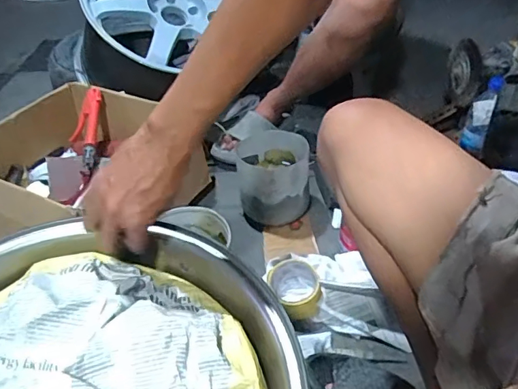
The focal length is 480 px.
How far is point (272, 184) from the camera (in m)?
0.928
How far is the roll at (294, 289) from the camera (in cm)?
82.4
